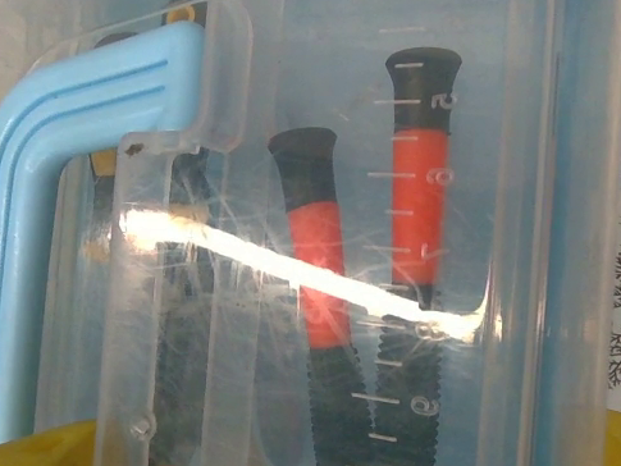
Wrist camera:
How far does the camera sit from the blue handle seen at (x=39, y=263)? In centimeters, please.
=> 10.1 cm
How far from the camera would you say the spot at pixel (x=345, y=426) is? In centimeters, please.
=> 9.7 cm
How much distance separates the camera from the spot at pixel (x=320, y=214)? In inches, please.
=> 4.2 in
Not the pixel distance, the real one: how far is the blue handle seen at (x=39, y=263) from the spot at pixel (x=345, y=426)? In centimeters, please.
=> 6.9 cm
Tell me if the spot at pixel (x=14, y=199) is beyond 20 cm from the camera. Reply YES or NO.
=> NO
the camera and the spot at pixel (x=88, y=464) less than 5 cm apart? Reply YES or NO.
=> NO
